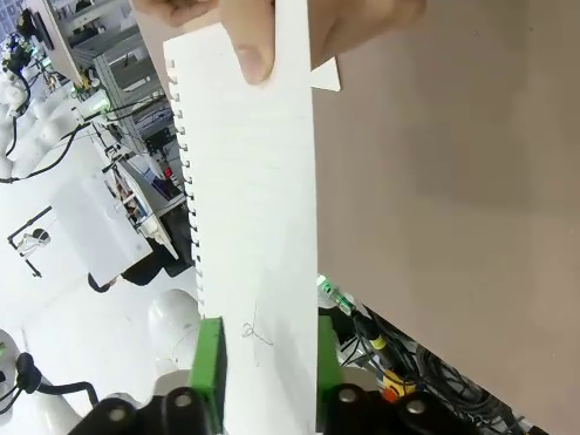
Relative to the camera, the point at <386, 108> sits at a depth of 0.31 metres.
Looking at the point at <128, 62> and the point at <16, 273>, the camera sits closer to the point at <128, 62>.
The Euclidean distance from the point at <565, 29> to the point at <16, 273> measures 3.13 metres.
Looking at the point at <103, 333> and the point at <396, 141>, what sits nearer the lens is the point at <396, 141>.
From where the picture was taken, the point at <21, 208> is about 2.50 metres away.
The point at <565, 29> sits 0.16 metres from the camera.
